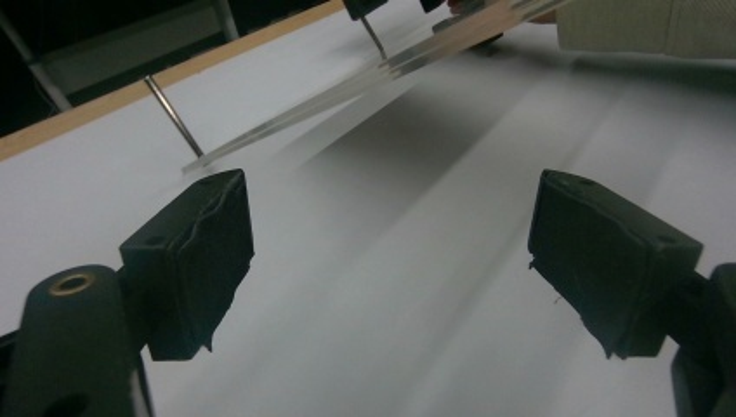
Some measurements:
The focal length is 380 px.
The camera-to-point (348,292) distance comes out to 19.5 cm.
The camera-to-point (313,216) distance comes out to 23.7 cm.
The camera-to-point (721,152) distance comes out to 24.8 cm.
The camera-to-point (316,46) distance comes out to 44.2 cm.
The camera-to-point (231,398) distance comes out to 16.2 cm.
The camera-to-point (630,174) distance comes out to 24.0 cm.
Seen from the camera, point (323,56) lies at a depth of 41.8 cm.
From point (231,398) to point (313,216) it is 11.1 cm.
